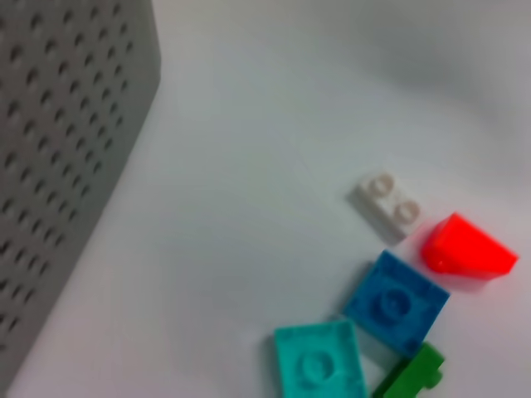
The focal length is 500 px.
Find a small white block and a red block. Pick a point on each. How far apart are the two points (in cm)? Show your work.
Small white block: pixel (393, 207), depth: about 21.7 cm
Red block: pixel (458, 248), depth: about 20.8 cm
Offset in the image plane: about 2.9 cm
Depth offset = 21.7 - 20.8 = 0.9 cm
Distance = sqrt(offset in the image plane^2 + depth offset^2) = sqrt(2.9^2 + 0.9^2) = 3.0 cm
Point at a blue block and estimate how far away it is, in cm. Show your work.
Pixel: (395, 304)
Edges: (376, 336), (418, 273)
Span in the image = sqrt((418 - 376)^2 + (336 - 273)^2) = 76 px
True span: about 3.1 cm
Distance = focal length * true span / span in the image = 500 * 3.1 / 76 = 20.4 cm
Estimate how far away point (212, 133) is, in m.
0.234
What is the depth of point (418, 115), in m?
0.243
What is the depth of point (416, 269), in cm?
21.8
